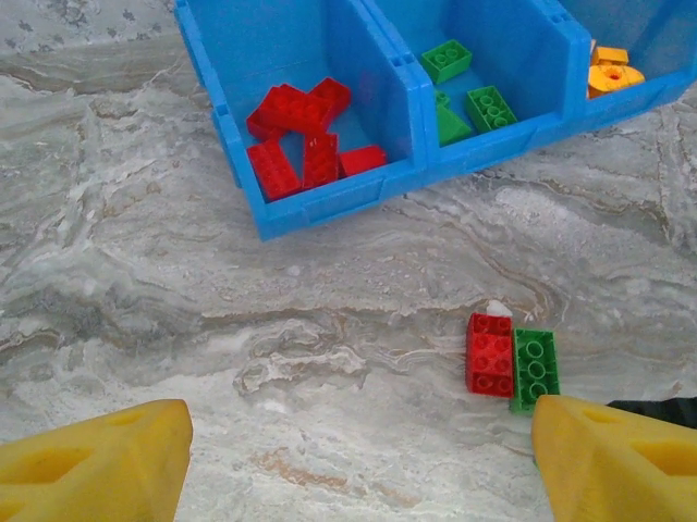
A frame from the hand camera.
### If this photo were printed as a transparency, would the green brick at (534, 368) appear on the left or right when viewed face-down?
left

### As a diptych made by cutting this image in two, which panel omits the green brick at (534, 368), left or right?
left

